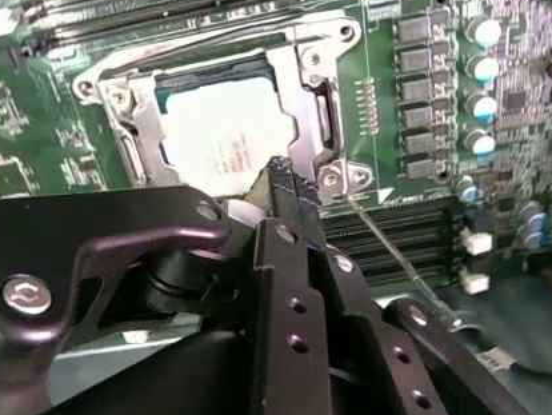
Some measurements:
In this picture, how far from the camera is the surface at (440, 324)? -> 0.121 m.
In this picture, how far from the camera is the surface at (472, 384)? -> 0.103 m.
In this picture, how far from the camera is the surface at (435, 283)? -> 0.239 m.
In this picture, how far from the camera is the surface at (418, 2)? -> 0.181 m.
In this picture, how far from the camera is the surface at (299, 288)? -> 0.097 m.
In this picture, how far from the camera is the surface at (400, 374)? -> 0.086 m.
